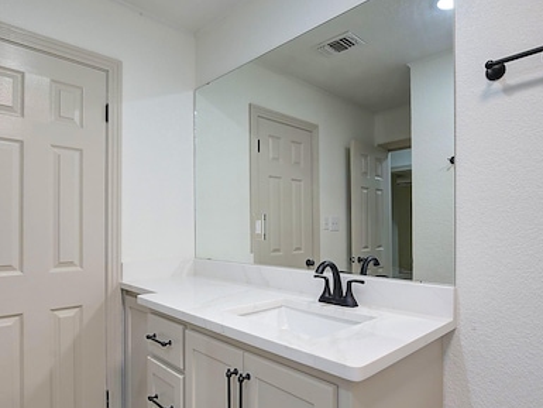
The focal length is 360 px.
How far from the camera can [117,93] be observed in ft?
6.45

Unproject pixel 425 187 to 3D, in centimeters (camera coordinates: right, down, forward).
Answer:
(54, -5, 122)

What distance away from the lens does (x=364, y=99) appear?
1466 mm

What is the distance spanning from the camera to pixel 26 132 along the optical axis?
1.68 m

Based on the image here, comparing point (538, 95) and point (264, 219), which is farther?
point (264, 219)

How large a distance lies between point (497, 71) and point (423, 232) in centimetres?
53

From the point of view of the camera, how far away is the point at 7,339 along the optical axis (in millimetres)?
1566

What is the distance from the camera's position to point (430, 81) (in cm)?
124

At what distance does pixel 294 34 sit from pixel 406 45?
598 mm

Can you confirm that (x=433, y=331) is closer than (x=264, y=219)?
Yes

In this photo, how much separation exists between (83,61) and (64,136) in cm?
40

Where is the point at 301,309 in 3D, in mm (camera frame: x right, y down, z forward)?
(118, 417, 1359)

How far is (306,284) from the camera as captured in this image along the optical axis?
1554mm

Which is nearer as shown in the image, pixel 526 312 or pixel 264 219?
pixel 526 312

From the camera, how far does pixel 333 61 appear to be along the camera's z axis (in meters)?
1.62

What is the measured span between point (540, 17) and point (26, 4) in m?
2.04

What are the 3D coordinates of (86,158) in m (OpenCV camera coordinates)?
(-0.93, -0.22, 1.84)

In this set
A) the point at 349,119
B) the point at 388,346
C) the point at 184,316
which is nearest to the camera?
the point at 388,346

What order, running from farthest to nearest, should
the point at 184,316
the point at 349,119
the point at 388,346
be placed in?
the point at 349,119
the point at 184,316
the point at 388,346

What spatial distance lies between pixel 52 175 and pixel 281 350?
1.46 meters

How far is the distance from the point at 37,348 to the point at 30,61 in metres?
1.32

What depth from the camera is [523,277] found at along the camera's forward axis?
99 centimetres

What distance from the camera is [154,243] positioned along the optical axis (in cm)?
207
